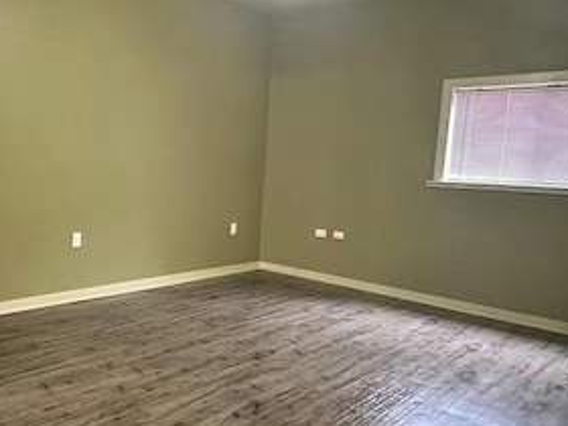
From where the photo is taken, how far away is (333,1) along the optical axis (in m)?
5.56

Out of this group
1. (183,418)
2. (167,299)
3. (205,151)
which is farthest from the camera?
(205,151)

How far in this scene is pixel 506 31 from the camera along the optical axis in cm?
478

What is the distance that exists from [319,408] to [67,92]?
9.86 feet

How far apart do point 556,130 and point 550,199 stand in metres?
0.55

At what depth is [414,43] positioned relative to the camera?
5.19 m

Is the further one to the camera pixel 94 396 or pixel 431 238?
pixel 431 238

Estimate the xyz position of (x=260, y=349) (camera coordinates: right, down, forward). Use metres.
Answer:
(-0.18, 0.91, 3.46)

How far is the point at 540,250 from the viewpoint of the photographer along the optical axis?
4.69 m

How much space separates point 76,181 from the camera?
4.09 metres

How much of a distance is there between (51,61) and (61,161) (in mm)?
769

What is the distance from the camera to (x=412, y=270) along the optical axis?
207 inches

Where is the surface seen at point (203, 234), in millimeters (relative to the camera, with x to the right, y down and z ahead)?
(-888, 226, 5457)

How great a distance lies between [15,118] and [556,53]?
421cm

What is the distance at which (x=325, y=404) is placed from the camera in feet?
9.01

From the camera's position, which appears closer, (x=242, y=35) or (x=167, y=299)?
(x=167, y=299)

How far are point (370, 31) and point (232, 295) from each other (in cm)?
291

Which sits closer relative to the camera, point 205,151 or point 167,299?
point 167,299

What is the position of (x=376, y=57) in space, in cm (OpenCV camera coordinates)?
(83, -151, 540)

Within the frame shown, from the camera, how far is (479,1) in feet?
16.0

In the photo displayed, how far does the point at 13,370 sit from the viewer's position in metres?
2.69

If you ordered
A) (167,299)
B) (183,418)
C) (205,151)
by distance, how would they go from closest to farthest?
1. (183,418)
2. (167,299)
3. (205,151)

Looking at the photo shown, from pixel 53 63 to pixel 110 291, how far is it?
6.51ft
